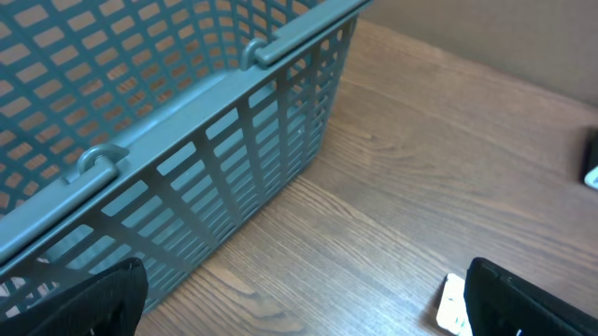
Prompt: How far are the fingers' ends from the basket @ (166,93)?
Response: 17.0 in

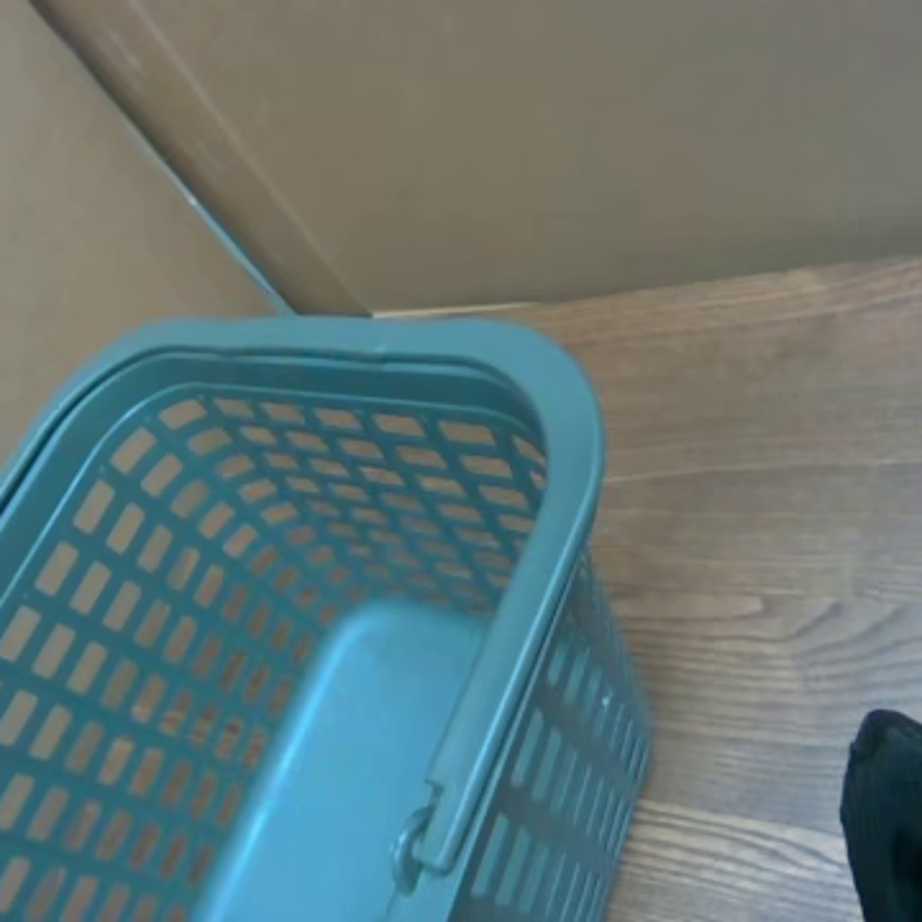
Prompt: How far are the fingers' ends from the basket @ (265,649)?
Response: 17.6 in

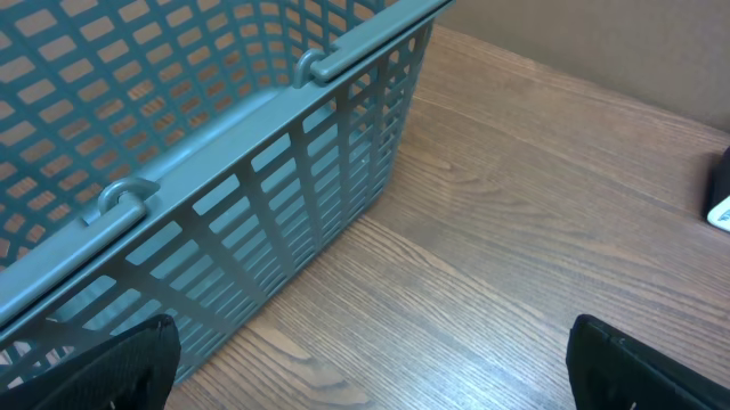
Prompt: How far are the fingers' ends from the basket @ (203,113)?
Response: 17.1 in

